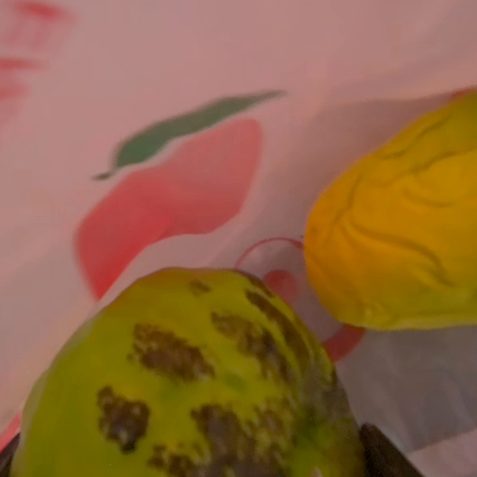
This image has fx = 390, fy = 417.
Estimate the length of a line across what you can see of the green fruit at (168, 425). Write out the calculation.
Real size ≈ 6.6 cm
Edges: (22, 425), (356, 425)
Size in pixels = 356 - 22 = 334 px
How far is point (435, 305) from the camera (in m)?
0.08
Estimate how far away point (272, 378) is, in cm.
7.1
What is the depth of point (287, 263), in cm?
13.9
